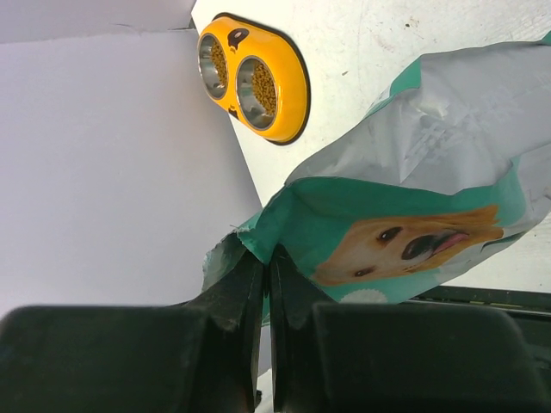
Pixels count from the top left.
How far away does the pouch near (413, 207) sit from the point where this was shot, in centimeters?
15.7 cm
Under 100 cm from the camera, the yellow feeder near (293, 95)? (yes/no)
Yes
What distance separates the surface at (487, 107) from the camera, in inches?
7.0 in
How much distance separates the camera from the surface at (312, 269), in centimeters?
15.7 cm
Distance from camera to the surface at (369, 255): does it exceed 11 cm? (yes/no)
Yes
